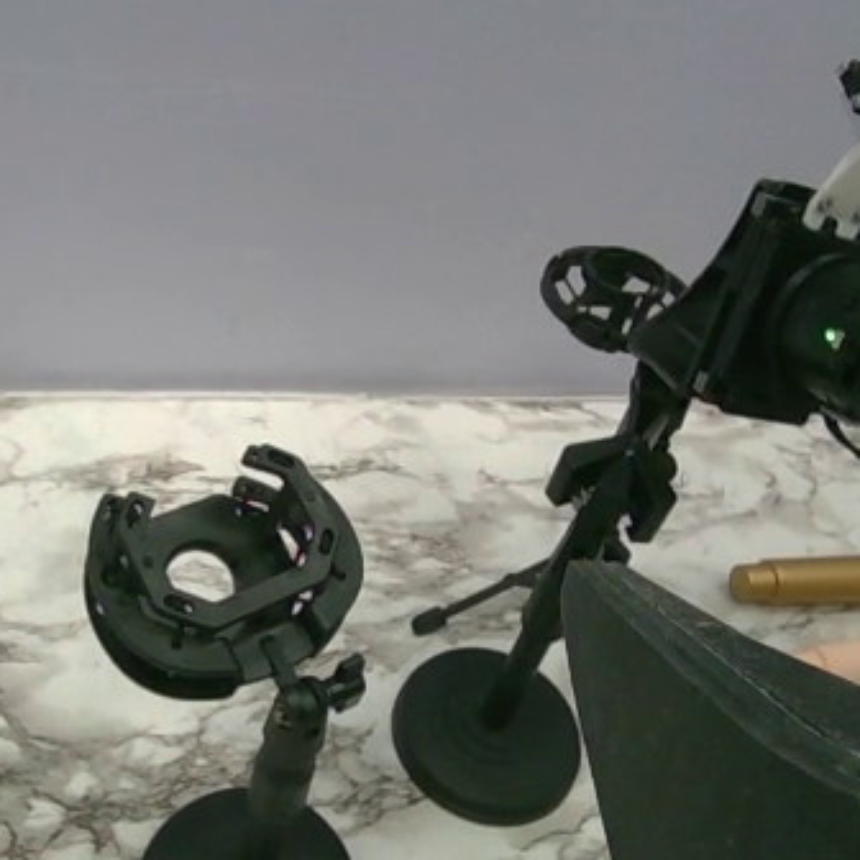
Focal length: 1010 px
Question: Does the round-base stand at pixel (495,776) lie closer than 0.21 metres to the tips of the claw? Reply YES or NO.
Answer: NO

